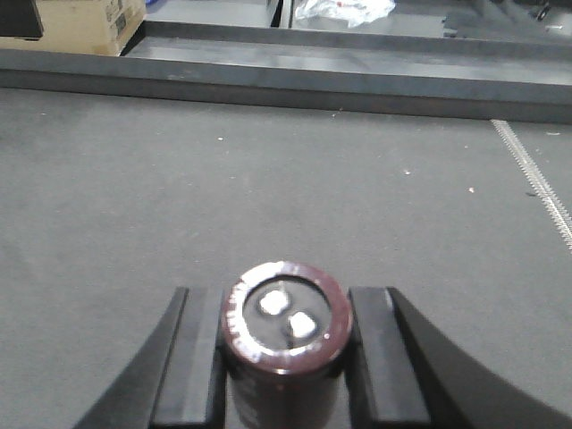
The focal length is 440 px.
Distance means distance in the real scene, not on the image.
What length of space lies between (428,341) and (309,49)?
0.987 metres

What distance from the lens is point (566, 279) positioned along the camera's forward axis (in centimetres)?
54.0

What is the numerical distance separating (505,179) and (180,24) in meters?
0.752

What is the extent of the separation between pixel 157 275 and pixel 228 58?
0.581m

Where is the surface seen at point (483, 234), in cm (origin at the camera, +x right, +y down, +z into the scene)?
(26.4, 4.5, 59.4)

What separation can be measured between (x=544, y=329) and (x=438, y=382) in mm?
500

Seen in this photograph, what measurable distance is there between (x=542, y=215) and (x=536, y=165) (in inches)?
4.95

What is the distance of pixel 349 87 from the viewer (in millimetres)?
783

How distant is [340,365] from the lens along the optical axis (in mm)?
93

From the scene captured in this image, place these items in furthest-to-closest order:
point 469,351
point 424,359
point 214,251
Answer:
point 214,251 > point 469,351 > point 424,359

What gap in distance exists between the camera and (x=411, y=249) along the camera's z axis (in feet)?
1.864

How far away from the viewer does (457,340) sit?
0.472 meters

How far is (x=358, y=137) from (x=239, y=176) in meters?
0.227

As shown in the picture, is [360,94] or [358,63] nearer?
[360,94]

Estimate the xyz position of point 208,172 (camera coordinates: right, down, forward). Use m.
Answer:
(-0.114, -0.042, 0.665)

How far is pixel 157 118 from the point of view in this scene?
2.506ft

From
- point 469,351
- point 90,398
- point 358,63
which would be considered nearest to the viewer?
point 90,398

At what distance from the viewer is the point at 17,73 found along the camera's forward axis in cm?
79.5

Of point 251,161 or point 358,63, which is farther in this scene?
point 358,63

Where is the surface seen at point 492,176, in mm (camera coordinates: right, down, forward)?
(321, -37, 691)

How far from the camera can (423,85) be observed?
0.776 meters

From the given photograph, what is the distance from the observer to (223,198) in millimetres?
624

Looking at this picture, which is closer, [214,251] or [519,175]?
[214,251]
